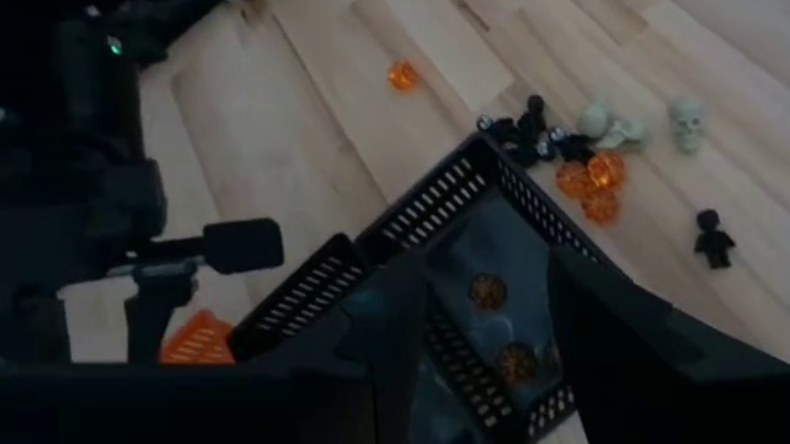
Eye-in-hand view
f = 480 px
Question: How far should the end effector advance along its axis to be level with the black basket @ <478, 175> (cm)?
Answer: about 21.3 cm

Question: The small skull @ <686, 109>, relative to the gripper: left side or right side?
Answer: right

Question: How far up or down in the gripper frame must the TCP shift to be aligned with the orange basket @ <197, 346> (cm)?
Answer: 17.4 cm down

Question: how far away is the small skull @ <686, 109> from the camera in this shot
[cm]
Answer: about 29.9 cm

Question: Find the depth of the orange basket @ <197, 346>. [cm]
Answer: about 34.1 cm

Question: sideways offset the orange basket @ <197, 346> vs gripper
[cm]
Answer: 18.4 cm to the left

